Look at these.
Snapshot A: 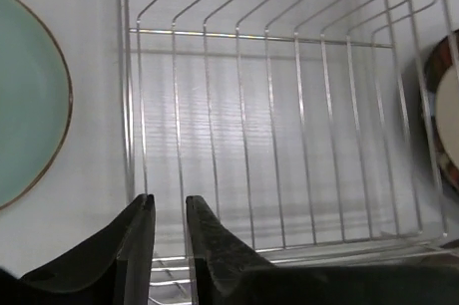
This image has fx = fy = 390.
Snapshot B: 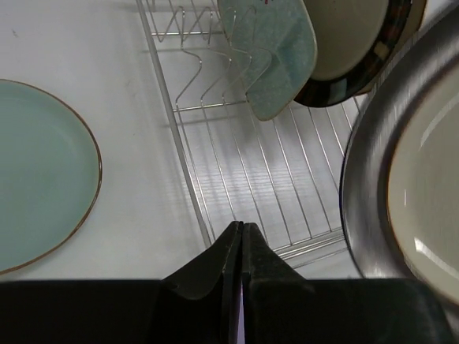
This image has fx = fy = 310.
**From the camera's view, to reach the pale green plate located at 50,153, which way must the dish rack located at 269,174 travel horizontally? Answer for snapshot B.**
left

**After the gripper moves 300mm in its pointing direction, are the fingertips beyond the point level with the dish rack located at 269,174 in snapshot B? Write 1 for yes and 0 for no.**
1

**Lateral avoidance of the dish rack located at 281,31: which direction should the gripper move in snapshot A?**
left

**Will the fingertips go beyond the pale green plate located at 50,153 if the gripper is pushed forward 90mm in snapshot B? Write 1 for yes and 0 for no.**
0

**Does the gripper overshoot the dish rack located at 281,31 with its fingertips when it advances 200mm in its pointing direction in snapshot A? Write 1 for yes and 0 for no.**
0

